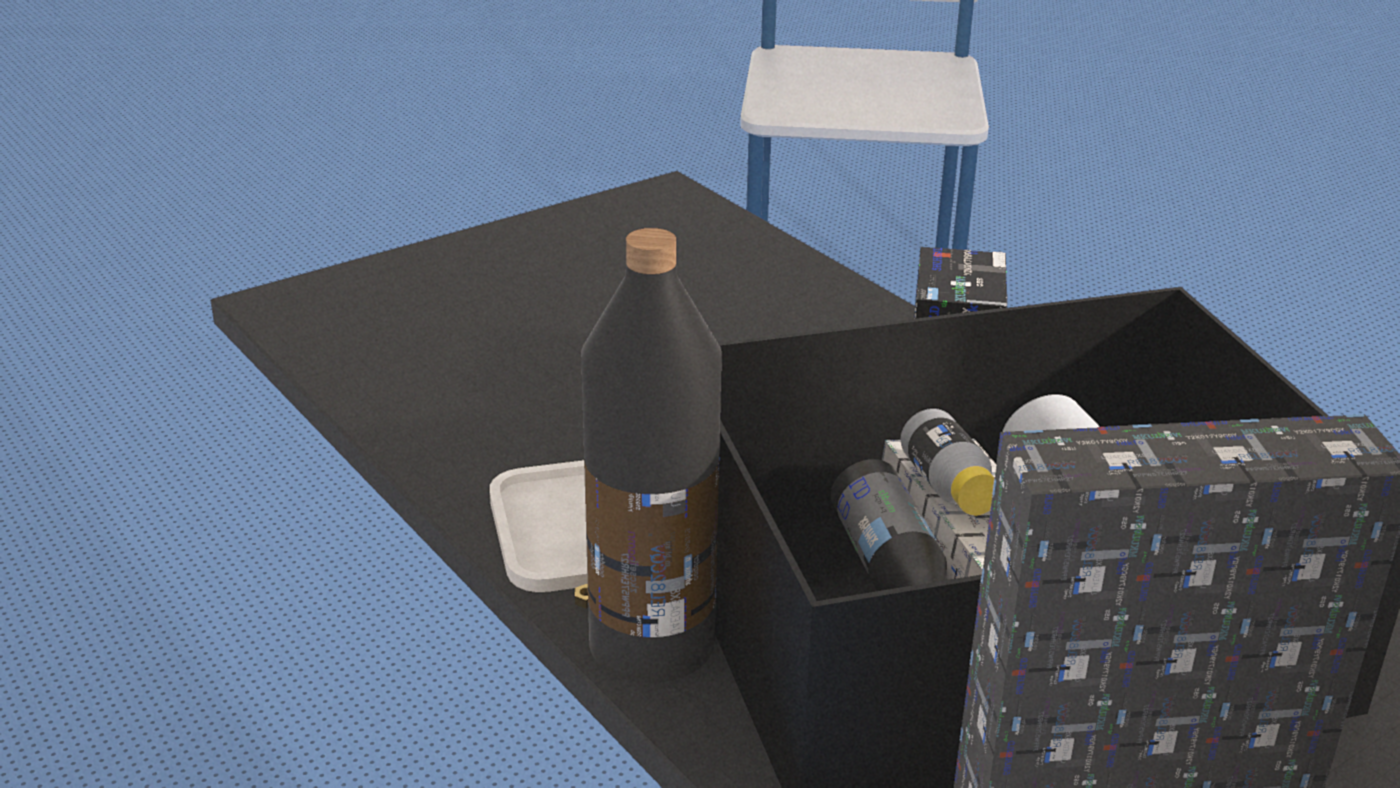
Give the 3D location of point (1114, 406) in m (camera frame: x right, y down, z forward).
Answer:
(0.328, 0.010, 1.266)

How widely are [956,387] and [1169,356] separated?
17.7 centimetres

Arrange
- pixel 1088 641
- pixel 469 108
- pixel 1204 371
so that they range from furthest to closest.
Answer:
pixel 469 108, pixel 1204 371, pixel 1088 641

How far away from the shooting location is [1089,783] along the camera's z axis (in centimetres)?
87.1

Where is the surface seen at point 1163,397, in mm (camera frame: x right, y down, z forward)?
(367, 3, 1267)

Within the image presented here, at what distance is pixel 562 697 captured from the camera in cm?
221.8

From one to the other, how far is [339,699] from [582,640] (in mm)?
1189

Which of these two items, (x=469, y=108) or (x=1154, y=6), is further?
(x=1154, y=6)

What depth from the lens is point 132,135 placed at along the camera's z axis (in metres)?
3.930

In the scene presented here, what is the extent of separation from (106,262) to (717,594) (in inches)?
101.98

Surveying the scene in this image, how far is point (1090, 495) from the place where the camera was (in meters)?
0.769

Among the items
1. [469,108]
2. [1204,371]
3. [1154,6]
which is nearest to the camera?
[1204,371]

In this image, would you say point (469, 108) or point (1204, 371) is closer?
point (1204, 371)

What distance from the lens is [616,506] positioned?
3.335ft

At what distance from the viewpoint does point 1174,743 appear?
2.830 ft

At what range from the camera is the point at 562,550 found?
3.958 feet

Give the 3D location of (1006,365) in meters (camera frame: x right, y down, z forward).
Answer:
(0.233, -0.022, 1.217)

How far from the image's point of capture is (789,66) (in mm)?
3073

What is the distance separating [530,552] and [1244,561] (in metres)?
0.568

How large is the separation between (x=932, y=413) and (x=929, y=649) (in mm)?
238

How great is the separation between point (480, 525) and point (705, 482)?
11.04 inches

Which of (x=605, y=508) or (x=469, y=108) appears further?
(x=469, y=108)

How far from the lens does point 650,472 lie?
3.269 feet
